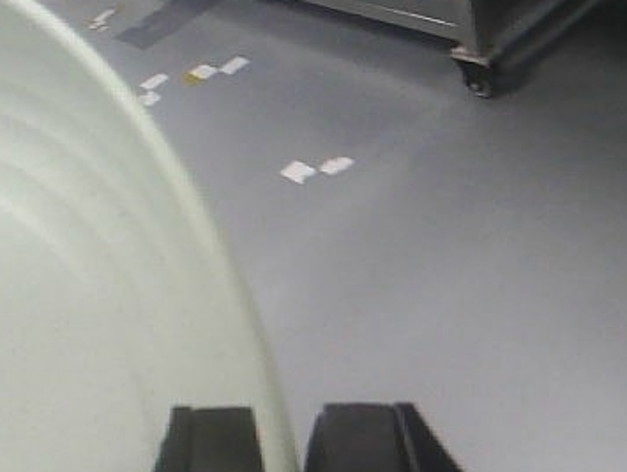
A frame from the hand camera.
Prompt: Is the spot at pixel 548,121 more distant from the camera than 1.1m?
Response: yes

Prompt: Depth to the spot at pixel 315,304, please. In metres, please. Use a full sentence.
Response: The distance between the lens and the spot at pixel 315,304 is 1.50m.

Prompt: Does the spot at pixel 357,380 sit beyond the 0.7m mark from the camera?
Response: yes

Prompt: Need the farther of the spot at pixel 551,161 and the spot at pixel 604,393 from the camera. Use a full sentence.
Response: In this photo, of the spot at pixel 551,161 and the spot at pixel 604,393, the more distant one is the spot at pixel 551,161.

Prompt: Let me know the depth of the spot at pixel 394,106. In metres, please. Use a full sentence.
Response: The camera is separated from the spot at pixel 394,106 by 1.87m.

